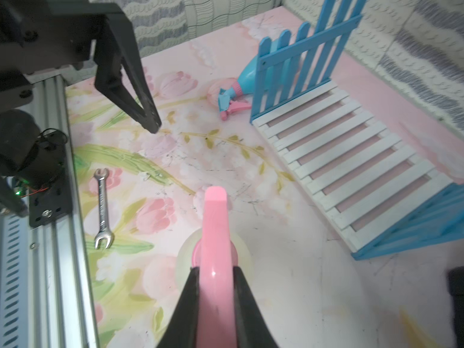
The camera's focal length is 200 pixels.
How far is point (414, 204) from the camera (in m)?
0.316
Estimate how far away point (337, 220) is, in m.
0.314
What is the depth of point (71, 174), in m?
0.408
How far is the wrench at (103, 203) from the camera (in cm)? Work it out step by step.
True size ~ 13.0 cm
Edges: (103, 169), (104, 238)
Size in pixels = sqrt((104 - 103)**2 + (238 - 169)**2) = 69 px
Distance = focal length * true size / size in pixels = 200 * 13.0 / 69 = 37.7 cm
